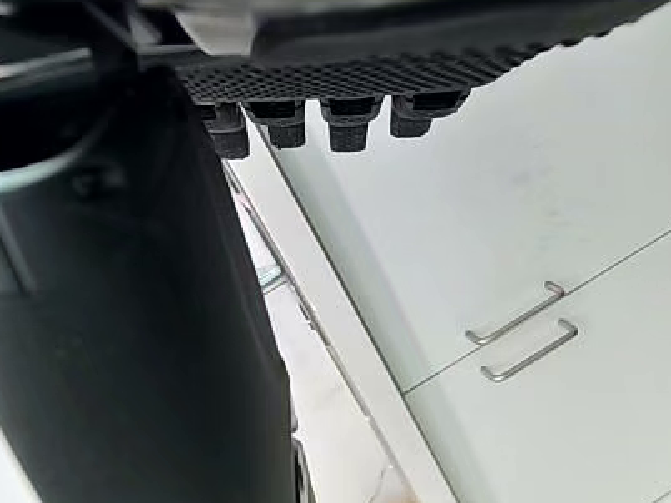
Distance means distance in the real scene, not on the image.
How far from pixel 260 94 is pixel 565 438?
2.392ft

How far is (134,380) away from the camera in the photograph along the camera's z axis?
54 mm

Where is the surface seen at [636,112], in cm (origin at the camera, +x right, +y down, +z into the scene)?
(36.2, -16.8, 62.8)

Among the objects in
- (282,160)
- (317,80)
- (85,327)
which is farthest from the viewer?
(282,160)

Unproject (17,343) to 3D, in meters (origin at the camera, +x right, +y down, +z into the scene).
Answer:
(-0.032, 0.009, 0.049)

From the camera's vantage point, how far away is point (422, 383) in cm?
62.0

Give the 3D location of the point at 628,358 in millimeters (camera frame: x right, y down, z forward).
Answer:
(385, 142, 689)

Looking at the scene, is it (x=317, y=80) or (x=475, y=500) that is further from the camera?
(x=475, y=500)

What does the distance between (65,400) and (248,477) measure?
0.085 feet

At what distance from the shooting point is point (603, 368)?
68.2cm

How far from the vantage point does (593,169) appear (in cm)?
62.8

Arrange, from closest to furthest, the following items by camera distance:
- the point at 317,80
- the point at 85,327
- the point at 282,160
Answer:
the point at 85,327 < the point at 317,80 < the point at 282,160

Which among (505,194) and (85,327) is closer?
(85,327)

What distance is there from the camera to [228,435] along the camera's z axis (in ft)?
0.203

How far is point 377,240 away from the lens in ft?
1.871

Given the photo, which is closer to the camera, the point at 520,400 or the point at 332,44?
the point at 332,44

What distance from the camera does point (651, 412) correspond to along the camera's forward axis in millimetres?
715

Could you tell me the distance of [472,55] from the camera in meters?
0.068

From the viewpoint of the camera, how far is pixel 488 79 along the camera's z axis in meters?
0.089

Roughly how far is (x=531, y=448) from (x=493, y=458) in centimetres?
5.5

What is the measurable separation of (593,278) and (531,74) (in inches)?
10.47

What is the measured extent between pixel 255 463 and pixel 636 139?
702mm

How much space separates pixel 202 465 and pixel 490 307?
1.978ft
